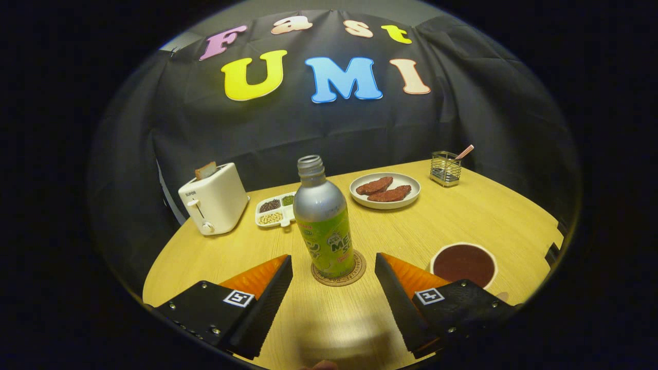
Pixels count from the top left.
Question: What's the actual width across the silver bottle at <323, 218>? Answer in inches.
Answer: The silver bottle at <323, 218>: about 2.1 in.

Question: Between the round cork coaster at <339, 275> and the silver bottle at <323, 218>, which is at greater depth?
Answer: The round cork coaster is the more distant one.

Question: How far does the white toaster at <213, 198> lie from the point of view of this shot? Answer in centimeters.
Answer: Around 31.6 cm.

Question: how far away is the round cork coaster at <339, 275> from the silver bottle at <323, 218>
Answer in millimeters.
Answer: Estimated: 126 mm.

